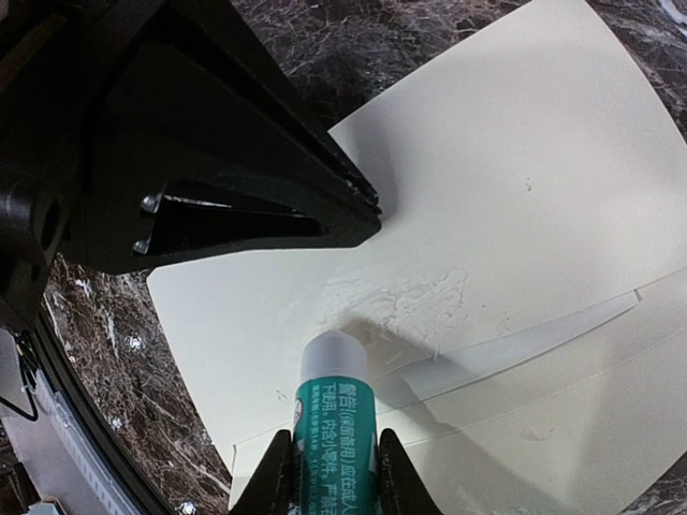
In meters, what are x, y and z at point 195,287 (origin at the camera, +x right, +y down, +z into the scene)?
(-0.062, 0.013, 0.156)

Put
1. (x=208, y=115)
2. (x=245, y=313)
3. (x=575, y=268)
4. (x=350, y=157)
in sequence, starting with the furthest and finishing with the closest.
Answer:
1. (x=245, y=313)
2. (x=350, y=157)
3. (x=575, y=268)
4. (x=208, y=115)

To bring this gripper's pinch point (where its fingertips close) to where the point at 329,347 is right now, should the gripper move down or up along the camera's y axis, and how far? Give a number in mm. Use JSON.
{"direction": "up", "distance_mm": 26}

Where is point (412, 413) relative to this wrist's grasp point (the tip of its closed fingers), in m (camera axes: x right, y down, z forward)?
(0.026, -0.001, 0.019)

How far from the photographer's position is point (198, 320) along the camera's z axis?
6.18 inches

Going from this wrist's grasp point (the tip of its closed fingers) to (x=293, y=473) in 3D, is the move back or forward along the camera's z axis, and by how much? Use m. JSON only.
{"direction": "back", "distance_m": 0.019}

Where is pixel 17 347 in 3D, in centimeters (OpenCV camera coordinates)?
(-37.0, 10.4, 31.2)

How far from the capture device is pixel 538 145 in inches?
3.59

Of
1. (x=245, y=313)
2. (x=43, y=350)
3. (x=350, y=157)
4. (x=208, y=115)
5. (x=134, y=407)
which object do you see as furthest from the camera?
(x=43, y=350)

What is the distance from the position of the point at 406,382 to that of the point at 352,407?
3.2 centimetres

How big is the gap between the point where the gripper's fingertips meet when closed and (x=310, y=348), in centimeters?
3.0

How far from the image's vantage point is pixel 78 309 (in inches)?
8.83

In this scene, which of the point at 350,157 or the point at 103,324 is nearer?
the point at 350,157

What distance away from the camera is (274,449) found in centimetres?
7.9

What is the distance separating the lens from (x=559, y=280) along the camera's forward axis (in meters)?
0.090

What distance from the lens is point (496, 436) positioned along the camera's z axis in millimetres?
100

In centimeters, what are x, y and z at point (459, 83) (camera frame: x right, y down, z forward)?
(3.9, -5.4, 10.0)

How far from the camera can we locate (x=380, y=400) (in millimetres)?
118

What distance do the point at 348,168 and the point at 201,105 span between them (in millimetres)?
46

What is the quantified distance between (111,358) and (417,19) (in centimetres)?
24.7

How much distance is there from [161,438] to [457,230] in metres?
0.196

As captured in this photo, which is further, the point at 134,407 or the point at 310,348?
the point at 134,407

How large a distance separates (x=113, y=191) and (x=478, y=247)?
0.093 meters

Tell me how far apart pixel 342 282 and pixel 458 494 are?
86 mm

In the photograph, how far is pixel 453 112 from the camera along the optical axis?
4.03 inches

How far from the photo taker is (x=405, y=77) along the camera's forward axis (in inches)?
4.29

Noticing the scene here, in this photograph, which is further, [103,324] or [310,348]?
[103,324]
